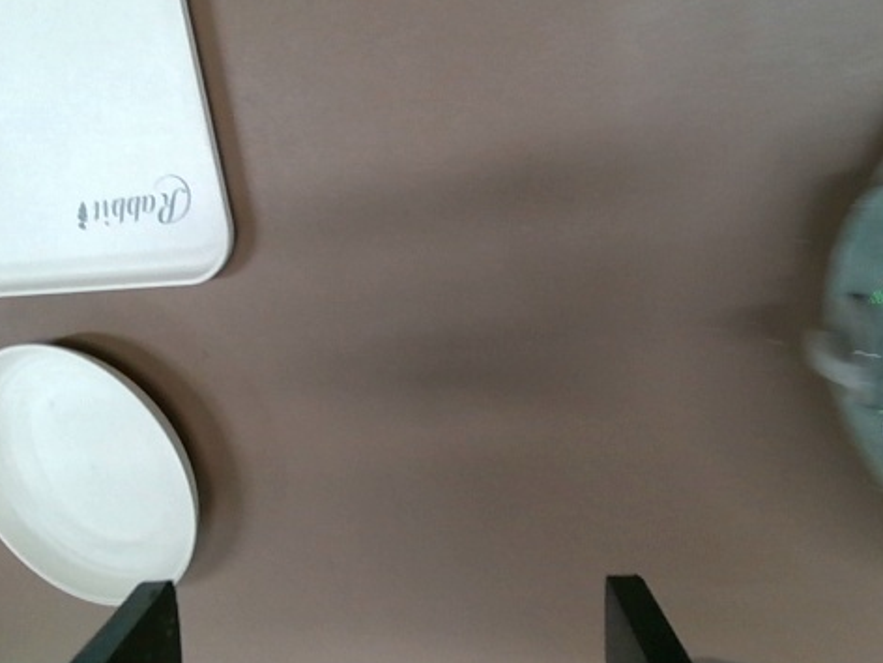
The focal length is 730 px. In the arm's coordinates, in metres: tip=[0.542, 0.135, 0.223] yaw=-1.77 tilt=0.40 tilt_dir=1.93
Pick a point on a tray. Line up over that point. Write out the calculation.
Tray: at (27, 147)
Spot straight below the gripper: (566, 307)
Error right in the image ≈ -0.331 m
Error up in the image ≈ 0.075 m
Image right, in the arm's axes = (cos(yaw), sin(yaw)) = (cos(-1.77), sin(-1.77)) = (-0.198, -0.980)
Image up, in the arm's axes = (-sin(yaw), cos(yaw)) = (0.980, -0.198)
Move = error right * image right + error up * image up = -0.331 * (-0.198, -0.980) + 0.075 * (0.980, -0.198) = (0.139, 0.310) m
Goal = tip + move = (0.542, 0.135) + (0.139, 0.310) = (0.681, 0.445) m
Length of the move = sqrt(0.139^2 + 0.310^2) = 0.340 m
Lined up before moving (within 0.02 m)? 0.340 >= 0.02, so no
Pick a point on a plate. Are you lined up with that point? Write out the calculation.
Plate: at (75, 465)
Spot straight below the gripper: (566, 307)
Error right in the image ≈ -0.341 m
Error up in the image ≈ -0.146 m
Image right, in the arm's axes = (cos(yaw), sin(yaw)) = (cos(-1.77), sin(-1.77)) = (-0.198, -0.980)
Image up, in the arm's axes = (-sin(yaw), cos(yaw)) = (0.980, -0.198)
Move = error right * image right + error up * image up = -0.341 * (-0.198, -0.980) + (-0.146) * (0.980, -0.198) = (-0.076, 0.363) m
Goal = tip + move = (0.542, 0.135) + (-0.076, 0.363) = (0.466, 0.498) m
Length of the move = sqrt((-0.076)^2 + 0.363^2) = 0.371 m
Lined up (within 0.02 m)? 0.371 >= 0.02, so no
